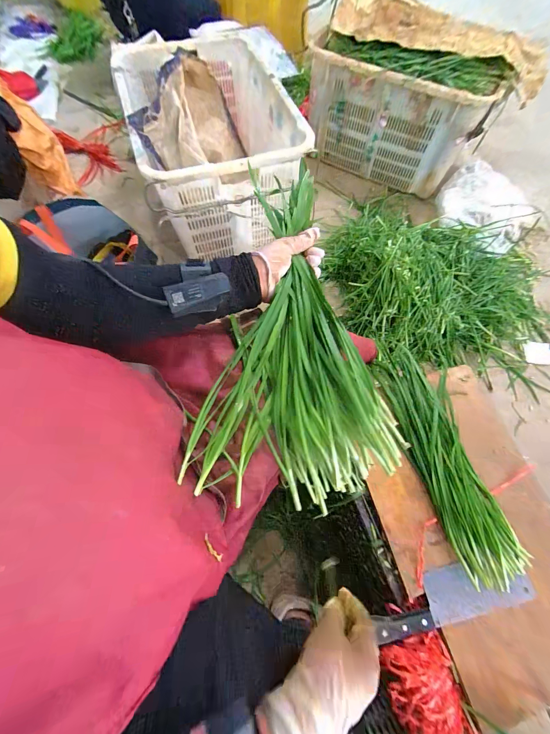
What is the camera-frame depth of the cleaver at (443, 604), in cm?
42.6
